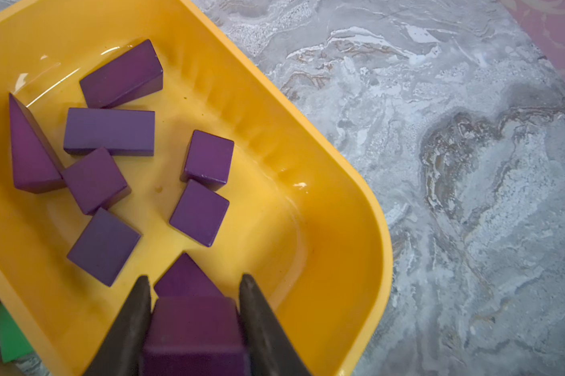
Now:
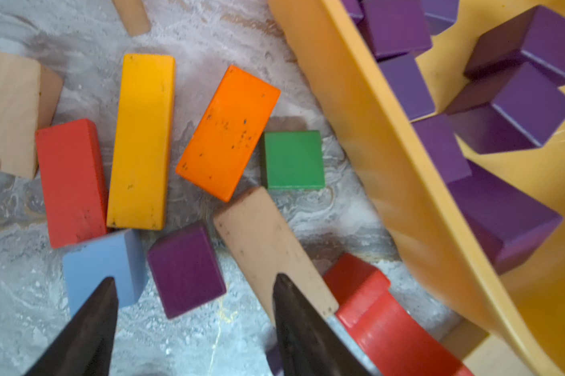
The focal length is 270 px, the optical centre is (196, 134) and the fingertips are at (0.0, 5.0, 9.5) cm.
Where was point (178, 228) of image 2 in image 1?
out of view
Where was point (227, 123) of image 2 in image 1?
out of view
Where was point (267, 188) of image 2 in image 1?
[1, 361]
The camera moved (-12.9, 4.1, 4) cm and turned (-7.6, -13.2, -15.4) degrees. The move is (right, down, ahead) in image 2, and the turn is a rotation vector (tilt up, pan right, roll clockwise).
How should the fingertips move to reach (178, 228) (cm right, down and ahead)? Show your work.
Match in image 1: out of view, so can't triangulate
Depth ≈ 15.3 cm
Right of the camera ≈ -1.0 cm
Down from the camera ≈ 5.0 cm
From the fingertips = (right, down, depth) - fingertips = (-1.0, 5.0, 15.3) - (0.0, 5.0, 9.5) = (-1.0, 0.0, 5.8) cm
Is that point where the fingertips would close? no
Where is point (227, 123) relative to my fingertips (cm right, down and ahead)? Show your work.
Match in image 1: out of view, so can't triangulate
Depth ≈ 13.2 cm
Right of the camera = (x - centre x) × depth / focal length = (227 - 196) × 13.2 / 270 = 1.5 cm
Down from the camera = (y - centre y) × depth / focal length = (123 - 134) × 13.2 / 270 = -0.5 cm
From the fingertips = (right, down, depth) - fingertips = (1.5, -0.5, 13.2) - (0.0, 5.0, 9.5) = (1.5, -5.5, 3.7) cm
Is that point where the fingertips would close? no
